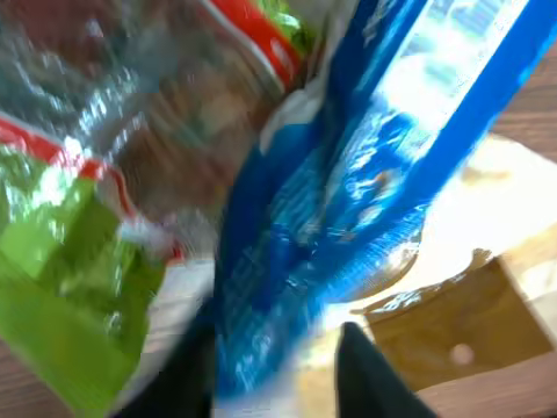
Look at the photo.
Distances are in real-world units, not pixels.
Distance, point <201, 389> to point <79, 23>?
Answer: 0.138 metres.
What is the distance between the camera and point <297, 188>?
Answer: 0.086 metres.
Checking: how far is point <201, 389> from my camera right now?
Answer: 0.074 metres.
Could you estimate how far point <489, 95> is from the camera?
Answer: 0.080 metres.
